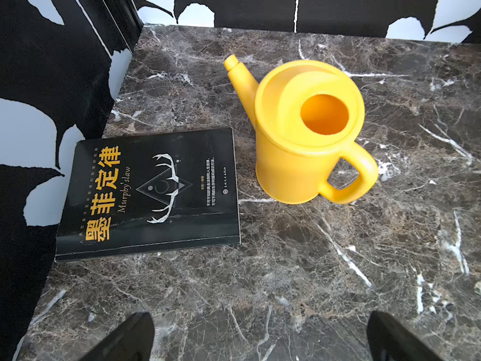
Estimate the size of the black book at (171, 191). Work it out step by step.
True size ~ 20.7 cm
Opposite edges: (66, 201), (236, 186)
Size in pixels = sqrt((236 - 66)**2 + (201 - 186)**2) = 171 px
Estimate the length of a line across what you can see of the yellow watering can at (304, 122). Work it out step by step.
True size ~ 14.3 cm
Opposite edges: (287, 62), (327, 198)
Size in pixels = sqrt((327 - 287)**2 + (198 - 62)**2) = 142 px
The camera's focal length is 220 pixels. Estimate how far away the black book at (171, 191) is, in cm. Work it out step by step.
Distance from the camera = focal length * true size / size in pixels = 220 * 20.7 / 171 = 26.6 cm
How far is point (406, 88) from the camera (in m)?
0.348
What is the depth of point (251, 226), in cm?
27.7
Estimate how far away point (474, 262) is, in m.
0.258
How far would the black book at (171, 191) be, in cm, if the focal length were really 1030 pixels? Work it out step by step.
Distance from the camera = focal length * true size / size in pixels = 1030 * 20.7 / 171 = 124.7 cm
